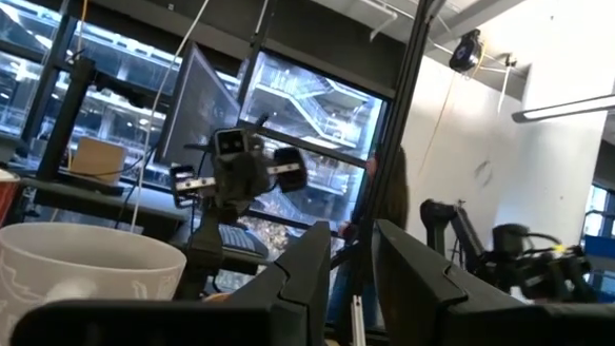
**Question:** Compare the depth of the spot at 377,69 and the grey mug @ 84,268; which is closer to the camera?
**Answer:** grey mug @ 84,268

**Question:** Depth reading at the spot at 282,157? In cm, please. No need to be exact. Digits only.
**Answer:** 52

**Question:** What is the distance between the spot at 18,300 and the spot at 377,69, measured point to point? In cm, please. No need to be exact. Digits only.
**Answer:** 371

